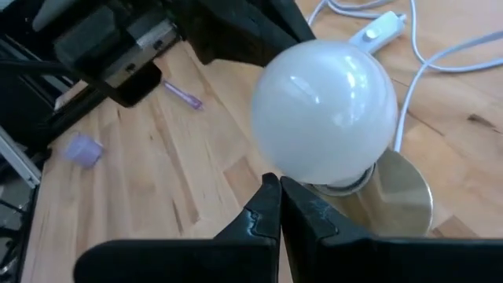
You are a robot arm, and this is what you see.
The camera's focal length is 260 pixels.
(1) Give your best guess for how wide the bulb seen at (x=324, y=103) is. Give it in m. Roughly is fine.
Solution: 0.06 metres
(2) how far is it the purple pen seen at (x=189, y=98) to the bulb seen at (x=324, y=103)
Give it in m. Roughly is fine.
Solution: 0.31 metres
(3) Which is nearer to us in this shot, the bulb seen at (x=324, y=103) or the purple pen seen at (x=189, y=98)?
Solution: the bulb
